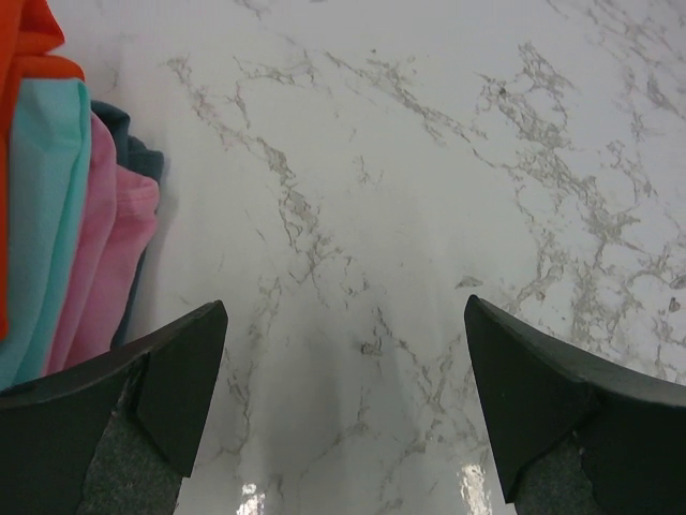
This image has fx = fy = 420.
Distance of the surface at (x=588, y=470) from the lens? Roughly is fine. approx. 74 millimetres
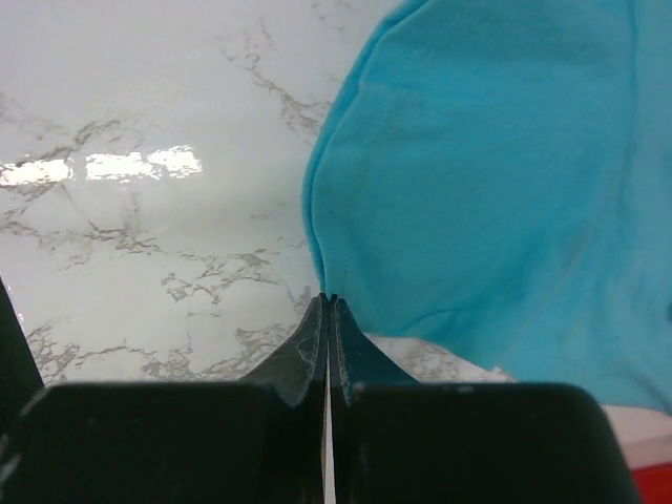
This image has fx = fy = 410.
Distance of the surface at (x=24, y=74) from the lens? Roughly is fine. approx. 127 millimetres
